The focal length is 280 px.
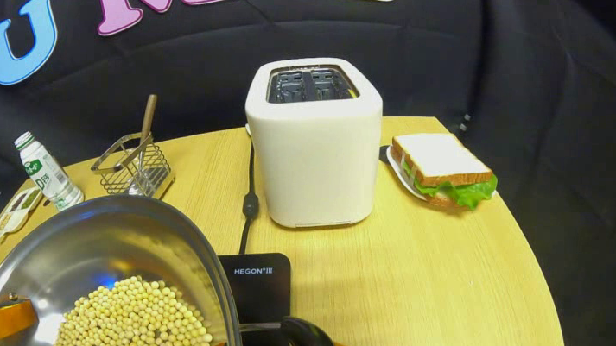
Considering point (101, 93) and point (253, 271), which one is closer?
point (253, 271)

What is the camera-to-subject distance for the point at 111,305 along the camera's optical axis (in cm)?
15.5

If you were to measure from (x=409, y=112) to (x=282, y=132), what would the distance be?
1.969 feet

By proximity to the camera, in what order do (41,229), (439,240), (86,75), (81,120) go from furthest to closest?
(81,120) → (86,75) → (439,240) → (41,229)

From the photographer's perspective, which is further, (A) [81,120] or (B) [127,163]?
(A) [81,120]

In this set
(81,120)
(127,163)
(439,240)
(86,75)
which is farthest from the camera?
(81,120)

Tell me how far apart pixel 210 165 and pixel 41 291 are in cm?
34.7

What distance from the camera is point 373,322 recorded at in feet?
0.695

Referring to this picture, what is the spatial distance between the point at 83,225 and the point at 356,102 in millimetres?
252

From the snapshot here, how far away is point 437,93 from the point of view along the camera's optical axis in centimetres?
68.7

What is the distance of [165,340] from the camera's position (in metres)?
0.134

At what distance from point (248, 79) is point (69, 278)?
0.583 metres

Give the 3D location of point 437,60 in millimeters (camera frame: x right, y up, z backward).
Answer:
(344, 353, -623)

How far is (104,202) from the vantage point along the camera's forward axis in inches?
6.70

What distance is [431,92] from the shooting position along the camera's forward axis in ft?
2.248

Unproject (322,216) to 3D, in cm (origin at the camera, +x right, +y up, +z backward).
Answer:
(1.6, -5.2, -29.7)

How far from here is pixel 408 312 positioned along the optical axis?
21.6cm

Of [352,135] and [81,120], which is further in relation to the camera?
[81,120]

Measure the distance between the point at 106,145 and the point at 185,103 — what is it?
0.941 ft

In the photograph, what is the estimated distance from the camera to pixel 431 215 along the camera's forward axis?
0.317 meters

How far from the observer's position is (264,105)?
0.230 m

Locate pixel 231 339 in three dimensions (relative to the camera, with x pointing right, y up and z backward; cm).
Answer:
(-3.0, -7.6, -9.1)

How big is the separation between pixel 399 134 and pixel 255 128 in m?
0.337
